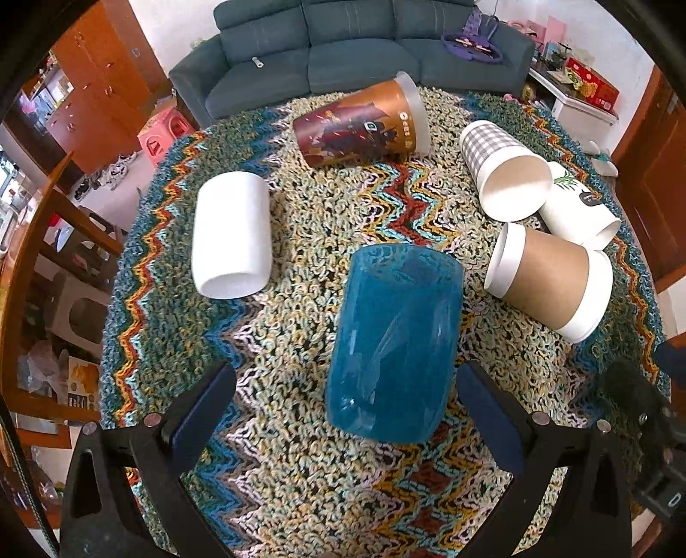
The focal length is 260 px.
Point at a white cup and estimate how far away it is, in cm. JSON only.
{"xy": [232, 234], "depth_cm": 16.8}
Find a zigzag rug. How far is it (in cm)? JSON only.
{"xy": [300, 481], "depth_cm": 14.3}
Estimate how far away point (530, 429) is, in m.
0.058
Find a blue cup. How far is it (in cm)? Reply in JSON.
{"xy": [392, 341], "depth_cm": 12.4}
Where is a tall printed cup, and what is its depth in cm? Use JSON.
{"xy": [362, 127], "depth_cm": 19.2}
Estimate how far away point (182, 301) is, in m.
0.206
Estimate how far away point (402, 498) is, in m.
0.133
